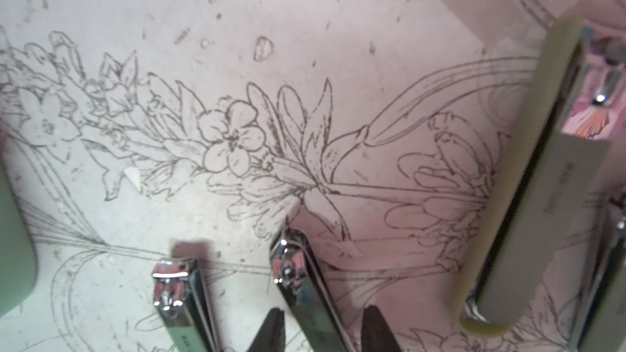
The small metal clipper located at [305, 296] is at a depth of 0.09 m.
